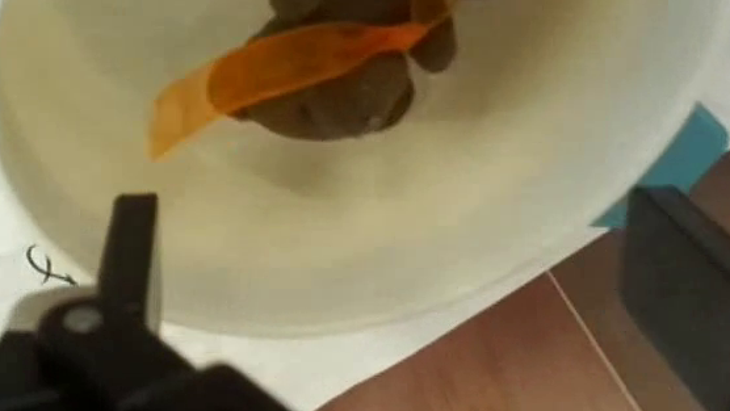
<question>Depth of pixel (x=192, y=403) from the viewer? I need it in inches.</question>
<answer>3.7 inches.</answer>
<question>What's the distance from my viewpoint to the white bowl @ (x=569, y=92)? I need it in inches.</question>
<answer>7.7 inches.</answer>
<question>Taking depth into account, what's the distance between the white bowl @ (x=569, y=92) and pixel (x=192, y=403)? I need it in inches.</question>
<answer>4.9 inches.</answer>
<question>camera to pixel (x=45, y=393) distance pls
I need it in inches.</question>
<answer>4.4 inches.</answer>
